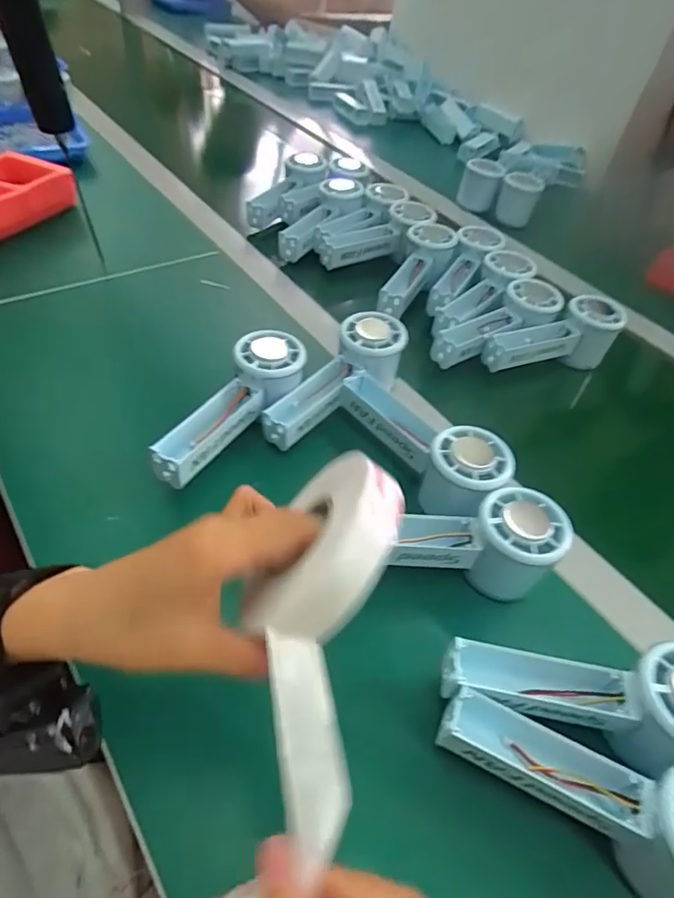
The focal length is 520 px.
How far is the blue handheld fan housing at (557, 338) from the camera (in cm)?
53.5
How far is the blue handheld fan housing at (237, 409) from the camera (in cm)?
40.5
